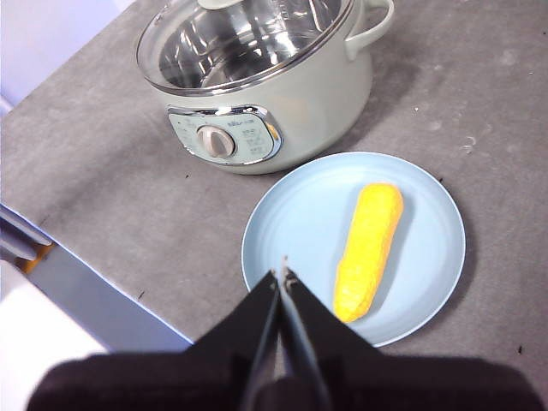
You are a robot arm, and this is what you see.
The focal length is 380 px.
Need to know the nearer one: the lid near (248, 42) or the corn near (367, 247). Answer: The corn.
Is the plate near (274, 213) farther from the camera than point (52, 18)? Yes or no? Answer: No.
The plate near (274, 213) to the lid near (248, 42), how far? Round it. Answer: 24 cm.
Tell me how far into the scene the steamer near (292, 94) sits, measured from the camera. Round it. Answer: 36 cm.
